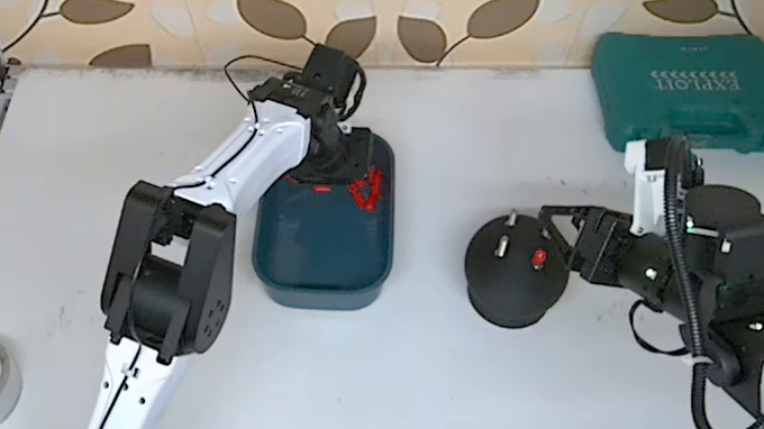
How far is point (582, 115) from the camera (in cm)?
117.6
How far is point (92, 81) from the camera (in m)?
1.23
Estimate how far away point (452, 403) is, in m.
0.91
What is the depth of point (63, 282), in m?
0.68
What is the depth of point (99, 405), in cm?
67.2
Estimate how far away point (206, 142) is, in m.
0.75
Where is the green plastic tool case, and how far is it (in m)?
(717, 91), 1.137 m
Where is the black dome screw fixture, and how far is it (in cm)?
(505, 271), 90.3 cm
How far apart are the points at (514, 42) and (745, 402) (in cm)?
71.4
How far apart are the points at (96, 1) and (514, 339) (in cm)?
72.0
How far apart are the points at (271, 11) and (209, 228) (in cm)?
59.3
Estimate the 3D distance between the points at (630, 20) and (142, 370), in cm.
87.3
